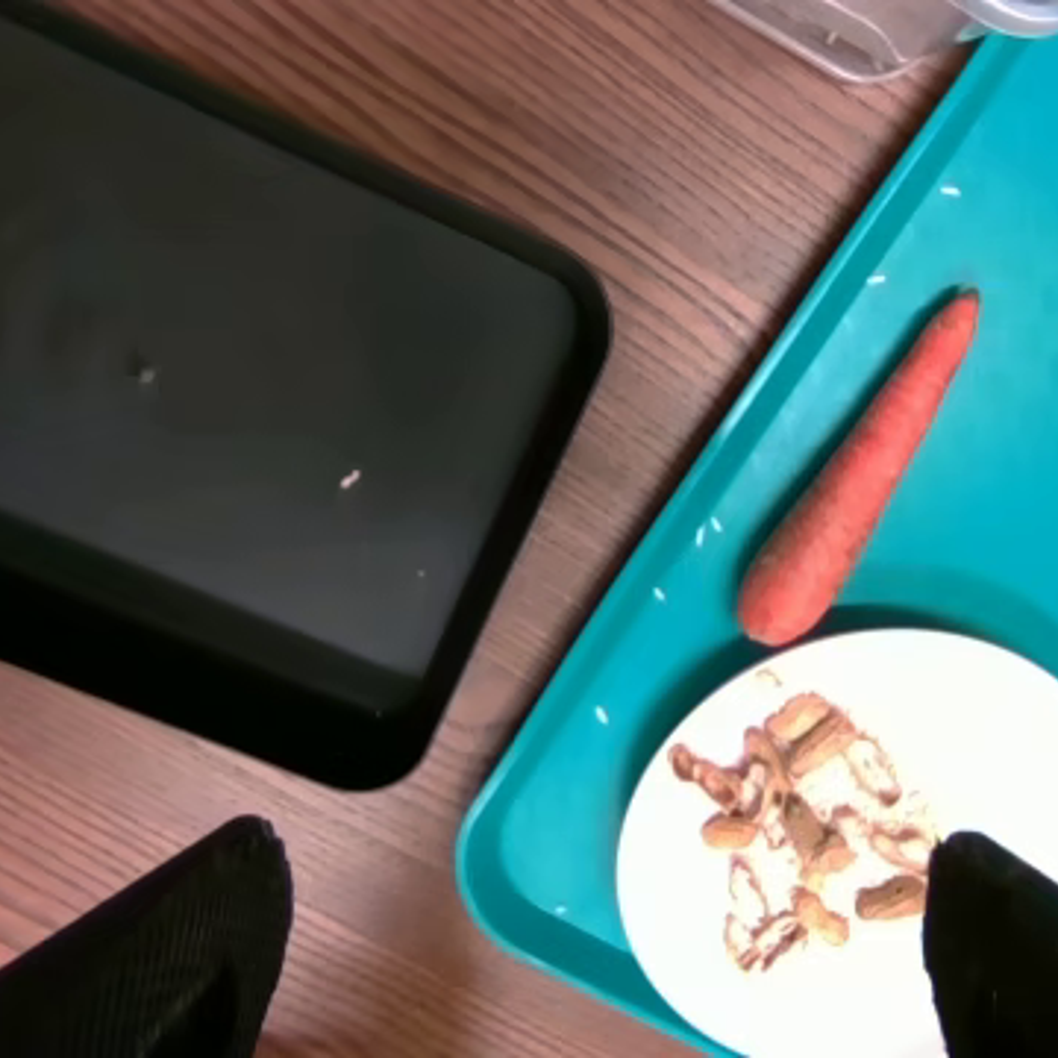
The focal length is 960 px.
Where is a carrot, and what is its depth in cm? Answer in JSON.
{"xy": [800, 568], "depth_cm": 30.9}
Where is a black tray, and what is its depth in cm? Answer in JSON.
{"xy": [133, 409], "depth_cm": 31.3}
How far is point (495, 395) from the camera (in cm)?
31.4
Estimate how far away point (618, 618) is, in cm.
33.6
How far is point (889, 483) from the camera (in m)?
0.306
